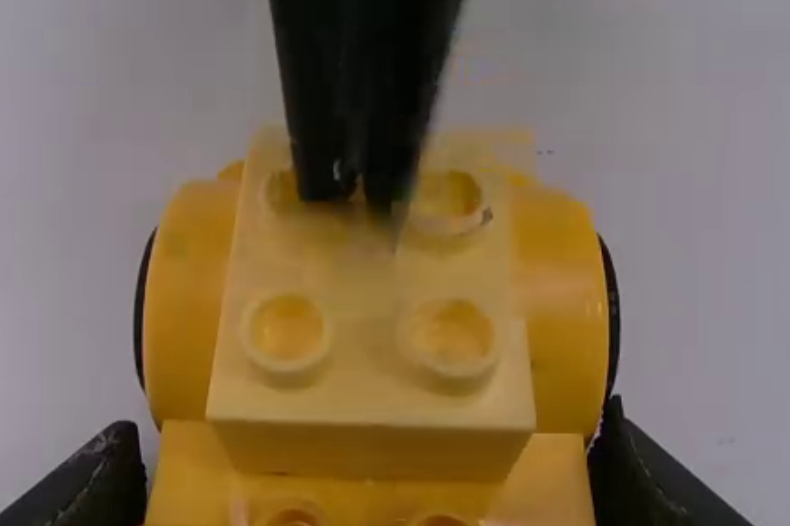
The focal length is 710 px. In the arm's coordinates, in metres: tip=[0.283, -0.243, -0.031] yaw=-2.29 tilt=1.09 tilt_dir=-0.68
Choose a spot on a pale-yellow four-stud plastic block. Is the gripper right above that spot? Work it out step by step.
Pale-yellow four-stud plastic block: pixel (370, 390)
Spot straight below the gripper: (352, 465)
Error right in the picture ≈ 0.004 m
Error up in the picture ≈ -0.003 m
Picture right, in the arm's axes = (cos(yaw), sin(yaw)) = (cos(-2.29), sin(-2.29)) = (-0.659, -0.752)
Picture up, in the arm's axes = (-sin(yaw), cos(yaw)) = (0.752, -0.659)
Move = error right * picture right + error up * picture up = 0.004 * (-0.659, -0.752) + (-0.003) * (0.752, -0.659) = (-0.005, -0.001) m
New position = tip + move = (0.283, -0.243) + (-0.005, -0.001) = (0.278, -0.244) m
Distance to move = sqrt((-0.005)^2 + (-0.001)^2) = 0.005 m
Lined up (within 0.02 m)? 0.005 < 0.02, so yes
